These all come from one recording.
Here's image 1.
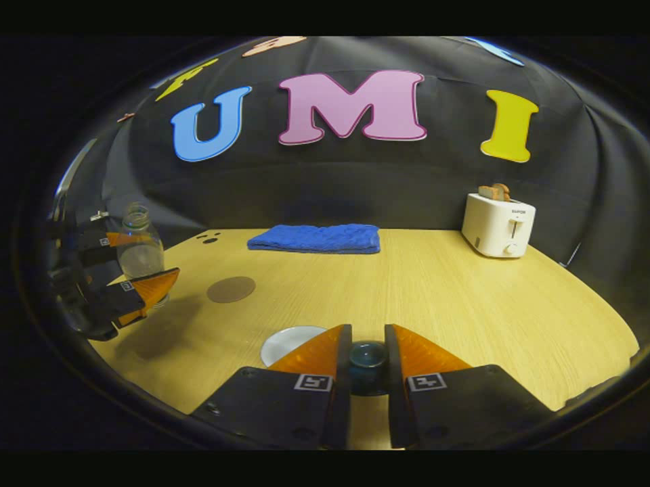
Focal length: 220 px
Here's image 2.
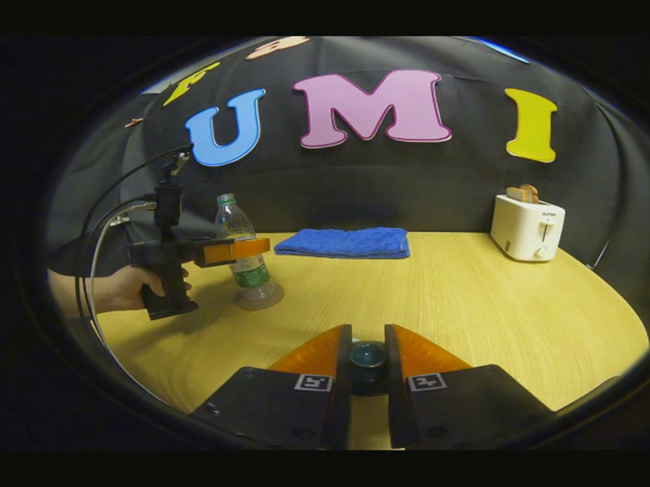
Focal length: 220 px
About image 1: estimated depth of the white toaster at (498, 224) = 38.7 cm.
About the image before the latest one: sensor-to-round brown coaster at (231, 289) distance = 41.1 cm.
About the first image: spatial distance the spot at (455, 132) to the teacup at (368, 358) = 64.0 cm.
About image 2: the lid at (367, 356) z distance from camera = 10.4 cm.
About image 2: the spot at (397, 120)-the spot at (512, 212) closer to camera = The spot at (512, 212).
